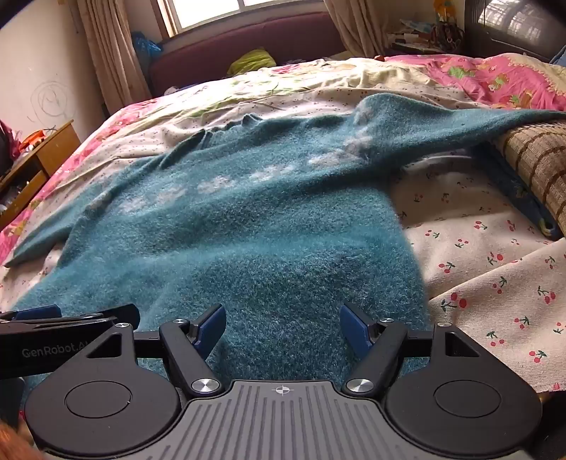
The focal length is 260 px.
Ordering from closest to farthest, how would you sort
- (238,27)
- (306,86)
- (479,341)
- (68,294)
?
(479,341)
(68,294)
(306,86)
(238,27)

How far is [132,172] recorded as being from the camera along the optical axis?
0.400 meters

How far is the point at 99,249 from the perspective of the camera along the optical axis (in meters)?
0.280

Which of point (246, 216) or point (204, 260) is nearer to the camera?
point (204, 260)

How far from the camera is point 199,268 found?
7.92 inches

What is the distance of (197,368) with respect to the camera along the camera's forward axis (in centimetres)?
6.4

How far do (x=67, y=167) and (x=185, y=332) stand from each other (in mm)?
1057

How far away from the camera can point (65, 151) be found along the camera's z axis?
3.519 ft

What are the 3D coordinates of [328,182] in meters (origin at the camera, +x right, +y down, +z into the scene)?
(0.046, -0.063, 0.263)

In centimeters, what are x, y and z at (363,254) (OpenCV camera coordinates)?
(5.6, 0.7, 18.1)

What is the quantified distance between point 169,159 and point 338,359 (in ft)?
1.354

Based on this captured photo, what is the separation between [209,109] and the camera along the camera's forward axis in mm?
598

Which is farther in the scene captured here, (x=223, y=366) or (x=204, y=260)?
(x=204, y=260)

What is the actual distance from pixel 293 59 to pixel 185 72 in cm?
89.7

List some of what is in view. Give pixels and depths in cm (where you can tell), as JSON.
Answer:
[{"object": "cherry-print sheet", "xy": [487, 276], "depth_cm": 14.1}, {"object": "woven checked mat", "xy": [537, 166]}]

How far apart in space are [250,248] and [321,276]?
0.066 metres

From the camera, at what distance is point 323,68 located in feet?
2.585

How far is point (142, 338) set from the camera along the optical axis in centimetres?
7.9
